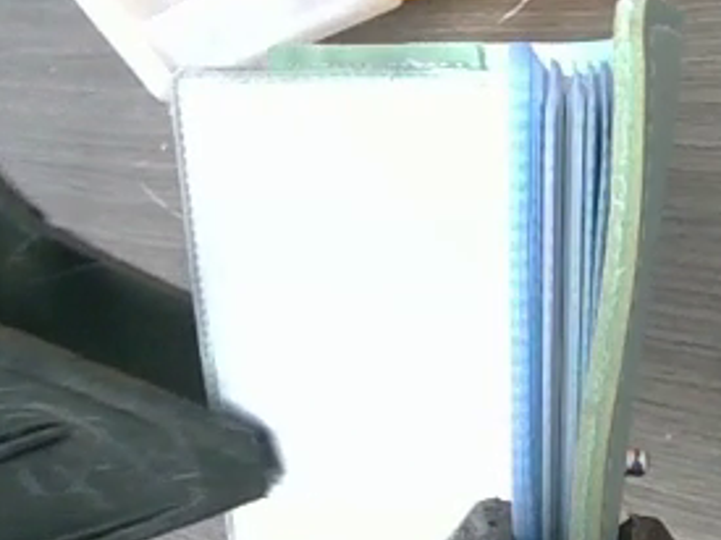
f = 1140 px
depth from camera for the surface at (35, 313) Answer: 0.29m
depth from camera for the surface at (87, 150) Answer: 0.54m
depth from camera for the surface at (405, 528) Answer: 0.20m
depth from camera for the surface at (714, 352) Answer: 0.29m
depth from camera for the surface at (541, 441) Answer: 0.12m
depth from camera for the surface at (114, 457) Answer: 0.21m
